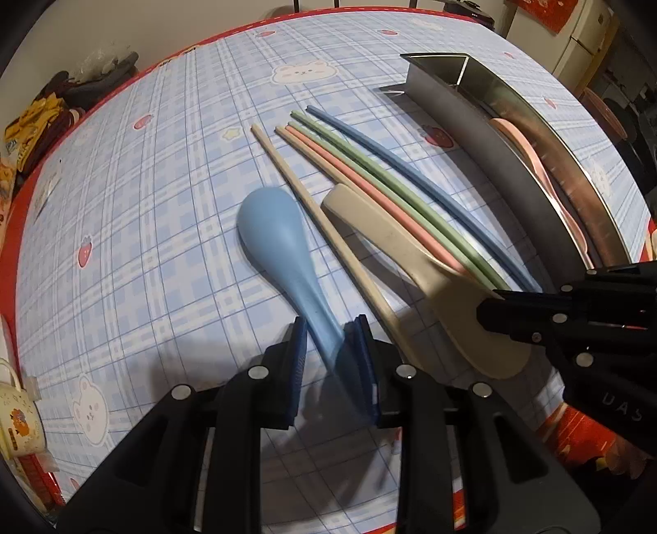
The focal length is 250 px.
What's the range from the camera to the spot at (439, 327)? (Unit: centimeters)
12.8

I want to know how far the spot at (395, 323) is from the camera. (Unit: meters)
0.128

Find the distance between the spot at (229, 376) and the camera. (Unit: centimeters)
12.2

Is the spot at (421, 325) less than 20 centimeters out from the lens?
yes

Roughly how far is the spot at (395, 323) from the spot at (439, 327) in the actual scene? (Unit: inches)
1.0

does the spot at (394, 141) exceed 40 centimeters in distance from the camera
no

